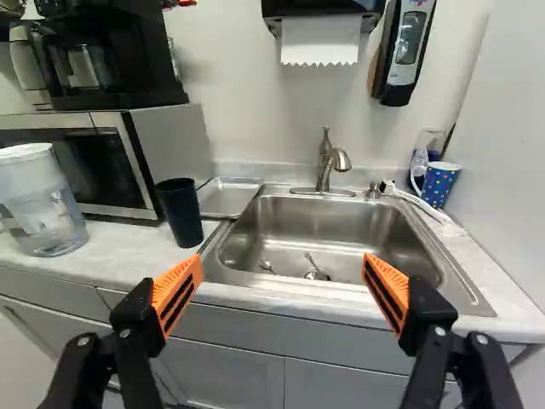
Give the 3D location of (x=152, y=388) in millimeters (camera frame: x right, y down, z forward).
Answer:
(-53, 73, 81)

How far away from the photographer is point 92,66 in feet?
1.774

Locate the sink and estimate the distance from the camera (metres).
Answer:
[324,226], 0.823 metres

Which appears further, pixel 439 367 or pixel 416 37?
pixel 416 37

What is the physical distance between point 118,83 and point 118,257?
1.634 ft

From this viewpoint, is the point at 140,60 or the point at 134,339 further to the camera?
the point at 140,60

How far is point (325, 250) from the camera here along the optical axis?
83.0cm

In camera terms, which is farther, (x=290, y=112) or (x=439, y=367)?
(x=290, y=112)

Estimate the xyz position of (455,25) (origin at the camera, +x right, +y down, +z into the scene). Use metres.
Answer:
(0.539, -0.574, 0.596)

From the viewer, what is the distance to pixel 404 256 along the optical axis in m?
0.636

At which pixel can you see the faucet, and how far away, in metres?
[324, 162], 0.739 metres

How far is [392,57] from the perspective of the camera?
594 millimetres

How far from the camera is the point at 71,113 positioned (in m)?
0.472

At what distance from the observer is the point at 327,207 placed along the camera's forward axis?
2.606ft

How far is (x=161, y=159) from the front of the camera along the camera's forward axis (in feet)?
1.927

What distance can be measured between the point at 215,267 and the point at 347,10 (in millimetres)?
688

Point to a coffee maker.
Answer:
(127,60)

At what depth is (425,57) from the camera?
2.135ft

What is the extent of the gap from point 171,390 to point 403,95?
130.8 cm

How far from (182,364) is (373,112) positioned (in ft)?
3.533

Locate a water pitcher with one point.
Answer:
(43, 204)

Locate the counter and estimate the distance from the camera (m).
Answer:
(127, 248), 0.543 m

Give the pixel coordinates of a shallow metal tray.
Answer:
[230,198]
